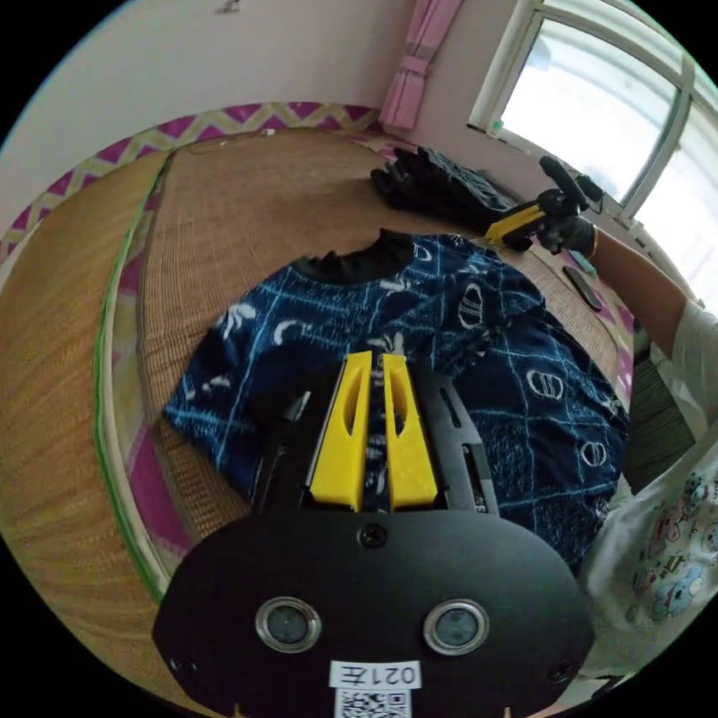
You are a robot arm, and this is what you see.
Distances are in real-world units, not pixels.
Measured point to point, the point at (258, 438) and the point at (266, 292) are 20.2cm apart.
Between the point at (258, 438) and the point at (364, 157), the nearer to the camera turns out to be the point at (258, 438).
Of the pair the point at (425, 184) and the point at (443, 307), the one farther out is the point at (425, 184).
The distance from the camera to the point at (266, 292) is 32.4cm.
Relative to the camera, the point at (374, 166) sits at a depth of 79.5cm.
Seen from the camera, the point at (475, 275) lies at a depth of 39.2cm.
